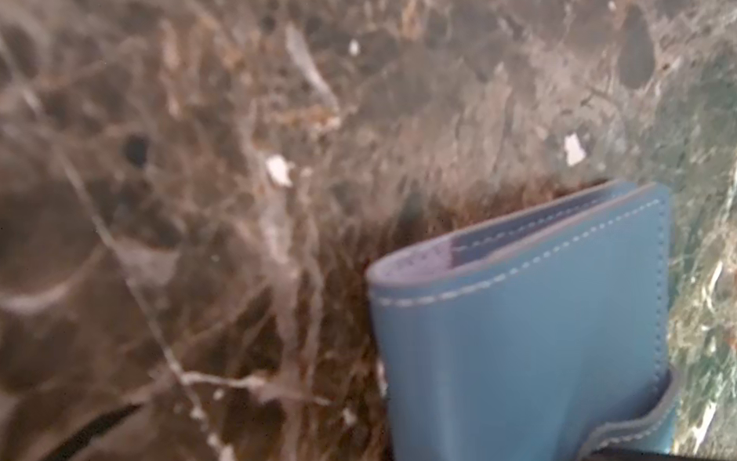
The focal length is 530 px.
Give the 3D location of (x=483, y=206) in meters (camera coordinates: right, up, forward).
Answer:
(0.021, 0.004, 0.096)

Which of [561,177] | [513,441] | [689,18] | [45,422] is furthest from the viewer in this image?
[689,18]

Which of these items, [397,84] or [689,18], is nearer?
[397,84]

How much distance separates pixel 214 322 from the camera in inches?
2.75

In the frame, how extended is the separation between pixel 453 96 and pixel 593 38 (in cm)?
4.2

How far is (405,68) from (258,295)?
38 millimetres

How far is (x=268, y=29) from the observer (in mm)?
71

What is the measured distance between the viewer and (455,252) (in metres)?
0.084

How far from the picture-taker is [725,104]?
15.1cm

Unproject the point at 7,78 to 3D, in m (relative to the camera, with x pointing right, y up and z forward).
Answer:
(-0.034, 0.013, 0.057)

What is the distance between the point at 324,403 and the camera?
0.080 metres

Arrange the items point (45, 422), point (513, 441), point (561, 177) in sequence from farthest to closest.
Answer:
1. point (561, 177)
2. point (513, 441)
3. point (45, 422)

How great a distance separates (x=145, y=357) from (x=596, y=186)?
9.6 centimetres

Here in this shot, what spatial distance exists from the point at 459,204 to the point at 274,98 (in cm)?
3.6

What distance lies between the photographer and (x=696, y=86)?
0.138 m

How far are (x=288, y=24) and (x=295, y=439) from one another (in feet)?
0.175

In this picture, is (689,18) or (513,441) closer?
(513,441)

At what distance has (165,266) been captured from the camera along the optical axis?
0.217 ft

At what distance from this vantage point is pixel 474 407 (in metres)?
0.075

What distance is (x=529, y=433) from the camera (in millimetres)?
83

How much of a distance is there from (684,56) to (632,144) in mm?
31

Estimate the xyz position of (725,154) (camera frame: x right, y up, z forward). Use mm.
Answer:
(112, 22, 155)

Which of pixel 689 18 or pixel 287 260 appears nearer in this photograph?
pixel 287 260
